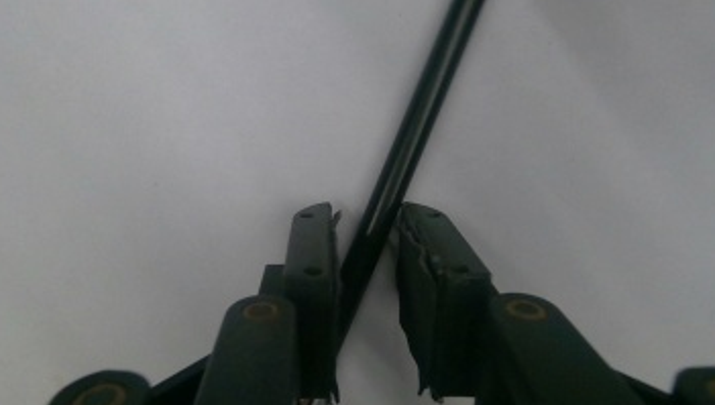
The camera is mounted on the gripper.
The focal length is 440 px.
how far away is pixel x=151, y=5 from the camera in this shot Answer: ~10.6 cm
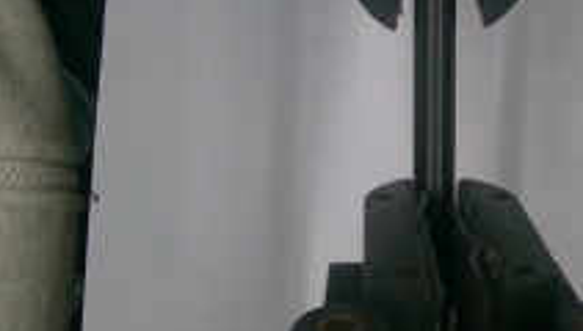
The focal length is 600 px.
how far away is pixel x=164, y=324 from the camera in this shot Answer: ~20.2 cm
